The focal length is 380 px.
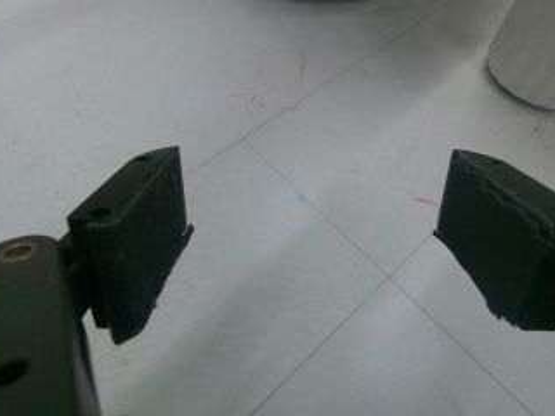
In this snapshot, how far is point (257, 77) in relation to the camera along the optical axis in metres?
0.202

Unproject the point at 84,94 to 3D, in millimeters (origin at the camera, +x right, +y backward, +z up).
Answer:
(-98, -192, 58)

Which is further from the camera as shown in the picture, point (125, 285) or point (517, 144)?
point (517, 144)

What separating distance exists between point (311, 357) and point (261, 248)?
0.151 ft

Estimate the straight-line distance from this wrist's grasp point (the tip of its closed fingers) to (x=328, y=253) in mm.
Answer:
53

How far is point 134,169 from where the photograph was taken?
95mm

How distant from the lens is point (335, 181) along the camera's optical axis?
0.171 metres

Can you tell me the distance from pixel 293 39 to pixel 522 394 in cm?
20.1

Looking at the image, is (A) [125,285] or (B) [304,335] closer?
(A) [125,285]

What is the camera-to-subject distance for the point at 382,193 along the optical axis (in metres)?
0.169

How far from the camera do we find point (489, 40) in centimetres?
22.1

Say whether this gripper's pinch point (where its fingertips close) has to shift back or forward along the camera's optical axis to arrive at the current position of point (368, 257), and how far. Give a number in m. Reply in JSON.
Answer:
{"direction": "forward", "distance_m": 0.046}

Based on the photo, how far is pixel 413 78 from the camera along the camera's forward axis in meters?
0.204

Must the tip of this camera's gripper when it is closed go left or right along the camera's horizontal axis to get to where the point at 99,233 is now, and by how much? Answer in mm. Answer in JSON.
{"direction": "left", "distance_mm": 42}

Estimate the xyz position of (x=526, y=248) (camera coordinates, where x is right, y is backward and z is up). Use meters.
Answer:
(0.050, -0.074, -0.008)

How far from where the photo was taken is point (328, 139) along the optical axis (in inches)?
7.20

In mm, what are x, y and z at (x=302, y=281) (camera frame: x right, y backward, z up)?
(10, -148, -29)

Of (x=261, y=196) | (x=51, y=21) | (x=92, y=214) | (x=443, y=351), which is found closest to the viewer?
(x=92, y=214)

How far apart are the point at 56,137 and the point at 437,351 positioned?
0.619 feet

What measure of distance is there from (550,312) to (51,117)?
0.209 meters

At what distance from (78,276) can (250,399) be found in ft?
0.257

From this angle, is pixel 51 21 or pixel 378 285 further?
pixel 51 21

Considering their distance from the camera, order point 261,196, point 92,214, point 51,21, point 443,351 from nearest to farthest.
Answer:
point 92,214 → point 443,351 → point 261,196 → point 51,21

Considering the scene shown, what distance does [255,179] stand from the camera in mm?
170

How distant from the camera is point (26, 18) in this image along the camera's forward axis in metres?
0.220

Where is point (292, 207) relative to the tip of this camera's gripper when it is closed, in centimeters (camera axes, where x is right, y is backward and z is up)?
(-0.1, -5.6, -0.4)

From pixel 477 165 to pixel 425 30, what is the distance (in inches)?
6.68
